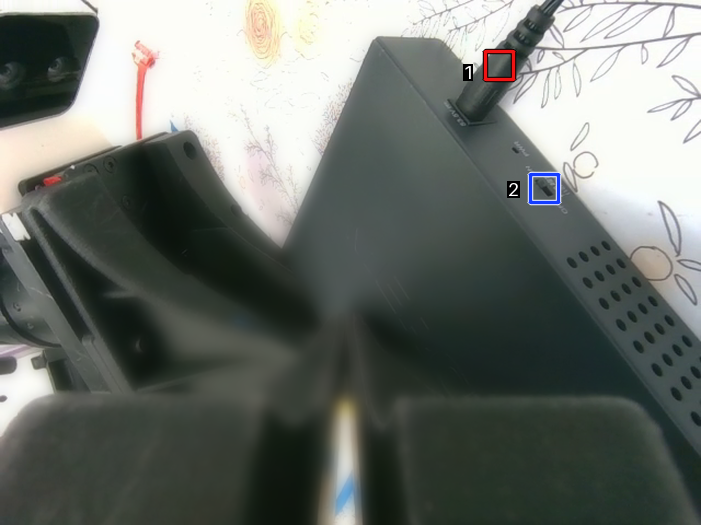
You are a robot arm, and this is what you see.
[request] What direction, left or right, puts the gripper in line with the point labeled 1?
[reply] For alignment with the point labeled 1, the direction of travel is right.
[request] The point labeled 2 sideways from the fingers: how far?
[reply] In the left-right direction, the point labeled 2 is displaced from the claw by 46 mm to the right.
